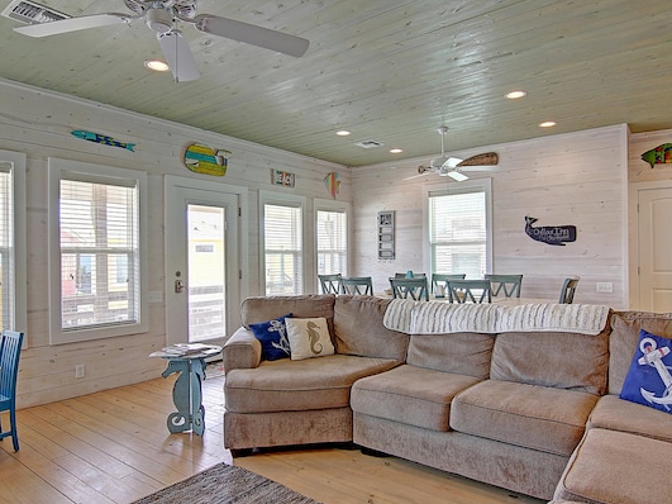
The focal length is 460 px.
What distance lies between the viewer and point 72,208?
13.9ft

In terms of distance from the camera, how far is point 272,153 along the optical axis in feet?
20.2

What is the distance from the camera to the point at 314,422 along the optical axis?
289 cm

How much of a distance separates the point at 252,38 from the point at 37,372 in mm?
3430

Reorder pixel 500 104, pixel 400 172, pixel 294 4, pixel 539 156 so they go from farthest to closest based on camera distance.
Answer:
1. pixel 400 172
2. pixel 539 156
3. pixel 500 104
4. pixel 294 4

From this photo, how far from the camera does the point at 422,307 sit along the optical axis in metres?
3.33

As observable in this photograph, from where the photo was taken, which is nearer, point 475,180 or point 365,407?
point 365,407

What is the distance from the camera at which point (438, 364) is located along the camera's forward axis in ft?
10.2

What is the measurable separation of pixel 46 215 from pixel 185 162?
1.53 m

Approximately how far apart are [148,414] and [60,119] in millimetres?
2689

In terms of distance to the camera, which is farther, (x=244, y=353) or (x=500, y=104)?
(x=500, y=104)

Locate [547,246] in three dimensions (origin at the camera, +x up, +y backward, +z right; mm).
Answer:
(69, -5545, 2610)

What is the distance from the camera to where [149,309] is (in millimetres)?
4754

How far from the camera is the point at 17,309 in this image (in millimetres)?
3844

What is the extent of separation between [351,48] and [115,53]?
5.45 ft

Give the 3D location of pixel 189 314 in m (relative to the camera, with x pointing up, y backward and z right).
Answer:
(-0.70, -5.13, -1.62)

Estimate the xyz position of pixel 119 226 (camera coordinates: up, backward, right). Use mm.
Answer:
(252, -4555, -2113)

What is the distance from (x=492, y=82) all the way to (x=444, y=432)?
285 cm

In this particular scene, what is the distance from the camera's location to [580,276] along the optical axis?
5.30 m

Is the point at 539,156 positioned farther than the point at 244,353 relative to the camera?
Yes

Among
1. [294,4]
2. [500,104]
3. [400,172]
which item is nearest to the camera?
[294,4]

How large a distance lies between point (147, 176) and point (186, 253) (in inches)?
35.8

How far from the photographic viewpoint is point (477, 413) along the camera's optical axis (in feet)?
7.79
